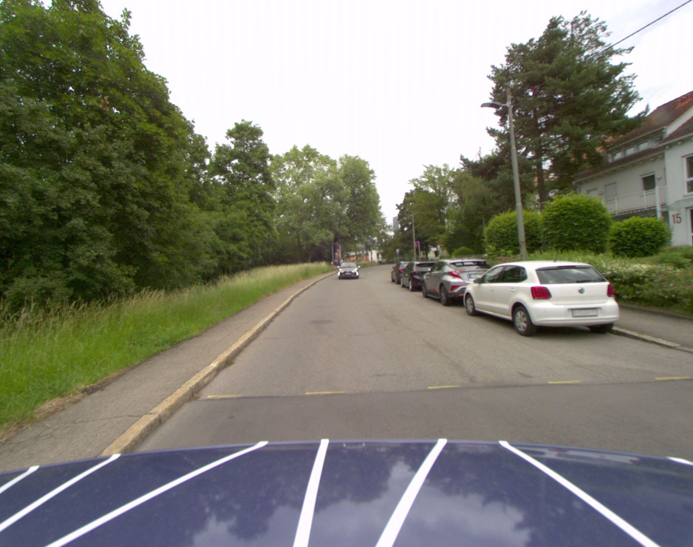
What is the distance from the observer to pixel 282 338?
8.03 m

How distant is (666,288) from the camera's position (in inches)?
270

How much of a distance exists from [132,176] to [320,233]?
121ft

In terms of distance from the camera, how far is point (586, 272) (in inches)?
253

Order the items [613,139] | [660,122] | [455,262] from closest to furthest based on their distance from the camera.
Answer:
[455,262], [660,122], [613,139]

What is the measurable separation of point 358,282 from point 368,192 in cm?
4151

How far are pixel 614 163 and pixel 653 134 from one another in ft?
9.71

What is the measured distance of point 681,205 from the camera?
1955 cm

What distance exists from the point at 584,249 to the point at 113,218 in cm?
1074

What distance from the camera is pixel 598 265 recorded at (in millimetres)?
6483

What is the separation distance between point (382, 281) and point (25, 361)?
34.2 ft

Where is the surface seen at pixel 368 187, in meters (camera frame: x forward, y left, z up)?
(52.63, -3.14, 12.96)

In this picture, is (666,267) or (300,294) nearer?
(666,267)

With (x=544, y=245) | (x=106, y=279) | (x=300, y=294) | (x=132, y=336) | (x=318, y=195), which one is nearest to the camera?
(x=544, y=245)

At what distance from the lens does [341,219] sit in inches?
1994

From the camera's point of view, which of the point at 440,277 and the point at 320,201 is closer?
the point at 440,277

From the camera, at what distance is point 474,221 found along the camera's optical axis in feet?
116

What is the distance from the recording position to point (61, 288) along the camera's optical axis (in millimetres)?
7656

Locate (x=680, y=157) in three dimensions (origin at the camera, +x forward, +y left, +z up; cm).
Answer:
(1934, -1744, 610)

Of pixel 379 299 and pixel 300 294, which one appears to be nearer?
pixel 379 299

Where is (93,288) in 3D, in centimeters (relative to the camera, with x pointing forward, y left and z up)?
(846, 645, -37)

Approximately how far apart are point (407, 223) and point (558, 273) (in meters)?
75.0

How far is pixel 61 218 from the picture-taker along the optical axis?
7.47 metres
